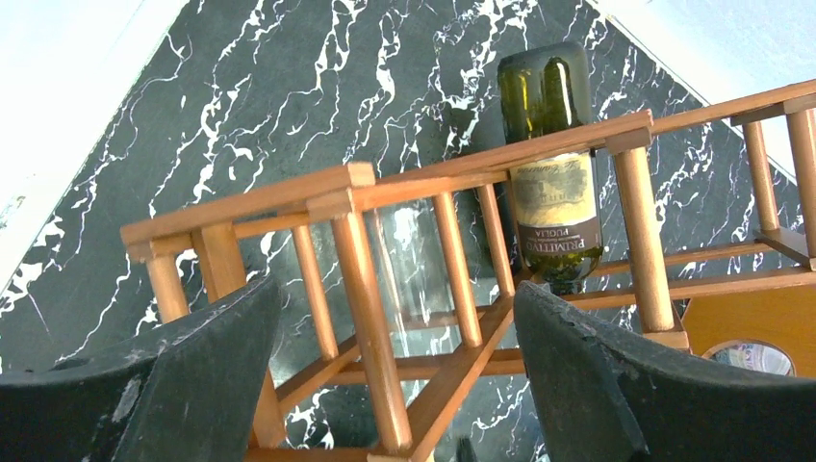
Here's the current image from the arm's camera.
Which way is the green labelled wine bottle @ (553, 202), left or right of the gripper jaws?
For alignment with the green labelled wine bottle @ (553, 202), the direction of travel is right.

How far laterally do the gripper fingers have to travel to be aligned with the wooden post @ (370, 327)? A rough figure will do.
Taken left-right from the claw, the wooden post @ (370, 327) is located 9mm to the left.

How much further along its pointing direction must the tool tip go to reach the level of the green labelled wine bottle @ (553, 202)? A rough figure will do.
Looking down the gripper's axis, the fingertips are behind the green labelled wine bottle @ (553, 202) by 170mm.

